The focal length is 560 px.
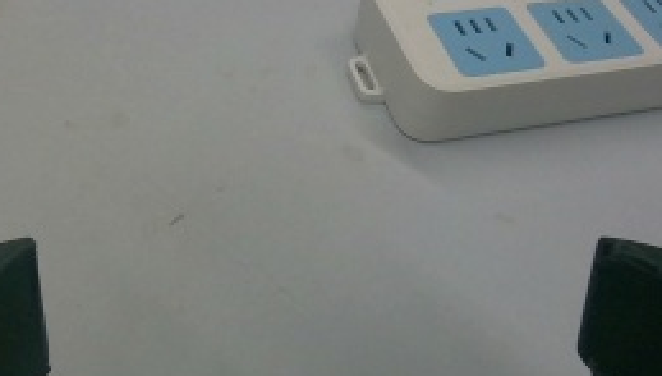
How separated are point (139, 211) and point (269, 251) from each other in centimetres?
4.6

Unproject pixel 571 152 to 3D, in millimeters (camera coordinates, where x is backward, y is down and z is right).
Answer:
(-230, -13, 92)

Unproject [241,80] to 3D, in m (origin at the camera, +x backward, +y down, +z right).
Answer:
(-0.224, -0.043, -0.037)

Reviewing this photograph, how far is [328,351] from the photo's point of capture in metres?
0.164

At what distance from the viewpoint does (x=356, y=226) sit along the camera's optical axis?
19.2 cm

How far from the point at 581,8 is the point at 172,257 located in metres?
0.186

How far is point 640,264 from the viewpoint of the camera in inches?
3.38

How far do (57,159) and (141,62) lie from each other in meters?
0.057

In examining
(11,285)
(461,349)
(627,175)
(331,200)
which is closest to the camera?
(11,285)

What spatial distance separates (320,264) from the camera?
0.594 feet

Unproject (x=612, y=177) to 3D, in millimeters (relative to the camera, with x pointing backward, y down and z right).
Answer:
(-226, -3, 106)

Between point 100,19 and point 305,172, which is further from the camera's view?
point 100,19

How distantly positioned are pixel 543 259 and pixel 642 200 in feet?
0.175

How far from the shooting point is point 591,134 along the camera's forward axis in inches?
9.40

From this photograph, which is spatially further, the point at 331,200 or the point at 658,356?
the point at 331,200

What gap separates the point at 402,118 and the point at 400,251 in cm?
5.4

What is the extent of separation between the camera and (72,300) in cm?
15.8

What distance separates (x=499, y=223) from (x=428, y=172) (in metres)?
0.031

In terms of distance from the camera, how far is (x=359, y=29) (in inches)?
9.37

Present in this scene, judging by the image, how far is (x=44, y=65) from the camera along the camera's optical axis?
0.695ft

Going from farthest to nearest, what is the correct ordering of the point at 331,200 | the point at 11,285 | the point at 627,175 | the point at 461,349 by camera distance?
1. the point at 627,175
2. the point at 331,200
3. the point at 461,349
4. the point at 11,285

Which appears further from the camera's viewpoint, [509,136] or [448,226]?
[509,136]

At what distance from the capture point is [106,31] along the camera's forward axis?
0.228 meters
